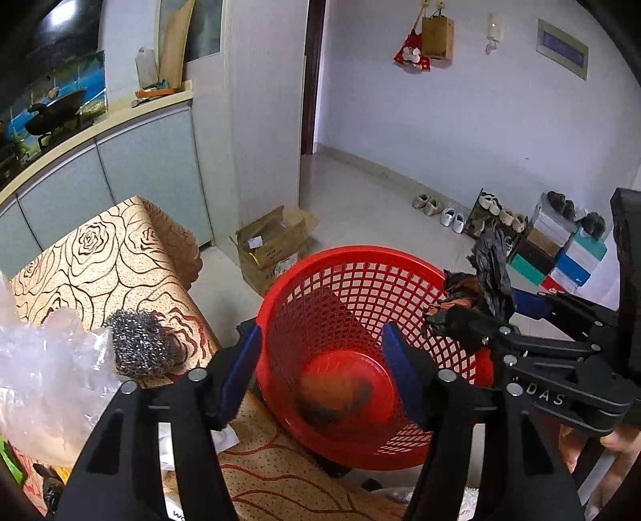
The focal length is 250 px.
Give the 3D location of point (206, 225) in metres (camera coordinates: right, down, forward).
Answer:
(-0.546, -0.197, 1.087)

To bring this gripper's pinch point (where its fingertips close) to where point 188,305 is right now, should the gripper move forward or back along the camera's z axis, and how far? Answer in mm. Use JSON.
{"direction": "forward", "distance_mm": 51}

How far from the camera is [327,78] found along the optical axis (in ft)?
5.51

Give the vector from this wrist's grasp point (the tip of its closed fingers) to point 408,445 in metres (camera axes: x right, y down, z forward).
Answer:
(0.071, 0.107, 0.019)

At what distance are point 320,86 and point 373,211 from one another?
4.263ft

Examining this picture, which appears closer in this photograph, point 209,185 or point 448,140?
point 209,185

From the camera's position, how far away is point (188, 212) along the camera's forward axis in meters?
0.97

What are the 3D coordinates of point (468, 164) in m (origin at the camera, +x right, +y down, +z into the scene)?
(1.034, -0.709, 1.395)

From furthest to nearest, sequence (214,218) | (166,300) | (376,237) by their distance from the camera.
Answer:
(376,237) → (214,218) → (166,300)

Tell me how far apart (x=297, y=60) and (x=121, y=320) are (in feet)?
2.96

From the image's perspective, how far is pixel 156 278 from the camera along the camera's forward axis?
19.4cm

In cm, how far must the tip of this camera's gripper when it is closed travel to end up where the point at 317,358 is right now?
23.0

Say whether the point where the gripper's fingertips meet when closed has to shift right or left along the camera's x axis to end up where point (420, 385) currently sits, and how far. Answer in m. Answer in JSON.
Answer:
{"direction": "right", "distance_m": 0.035}

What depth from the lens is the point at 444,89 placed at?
1.18 metres

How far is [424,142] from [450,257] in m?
0.89

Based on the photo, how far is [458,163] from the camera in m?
1.44

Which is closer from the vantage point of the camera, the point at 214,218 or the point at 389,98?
the point at 214,218

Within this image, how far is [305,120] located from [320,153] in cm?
37.3

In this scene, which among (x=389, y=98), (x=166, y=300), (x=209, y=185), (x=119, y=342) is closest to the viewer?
(x=119, y=342)

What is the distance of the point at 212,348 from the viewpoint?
0.16m

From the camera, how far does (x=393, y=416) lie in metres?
0.27

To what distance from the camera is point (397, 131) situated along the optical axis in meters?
1.62

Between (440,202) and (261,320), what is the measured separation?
69.09 inches

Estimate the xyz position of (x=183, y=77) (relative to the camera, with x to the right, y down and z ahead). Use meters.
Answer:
(-0.512, -0.710, 0.615)

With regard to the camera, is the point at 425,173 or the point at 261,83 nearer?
the point at 261,83

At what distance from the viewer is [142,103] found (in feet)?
1.94

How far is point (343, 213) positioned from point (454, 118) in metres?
1.04
